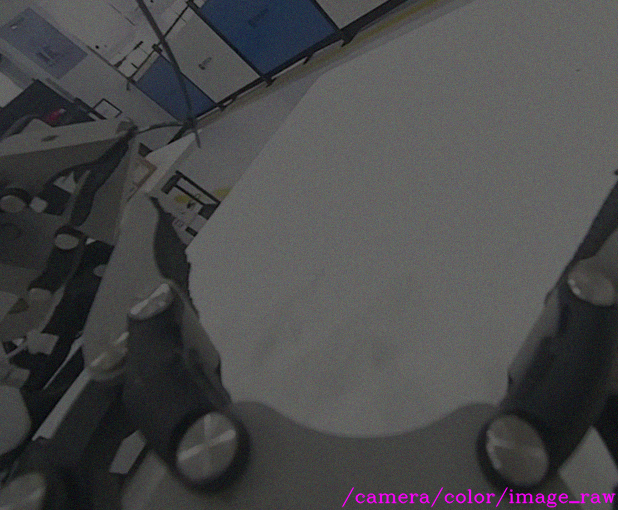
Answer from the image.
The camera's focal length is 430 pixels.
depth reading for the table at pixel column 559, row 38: 0.30 metres.
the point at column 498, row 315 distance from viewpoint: 0.22 metres.
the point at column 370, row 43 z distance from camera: 2.65 metres.
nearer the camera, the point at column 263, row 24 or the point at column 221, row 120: The point at column 263, row 24.
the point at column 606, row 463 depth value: 0.15 metres.
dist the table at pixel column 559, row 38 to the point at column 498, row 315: 0.27 metres.
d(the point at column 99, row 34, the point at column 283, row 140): 6.41 metres.
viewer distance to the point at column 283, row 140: 0.67 metres.
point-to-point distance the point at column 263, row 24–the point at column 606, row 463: 3.98 metres.
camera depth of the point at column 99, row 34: 5.61 metres.
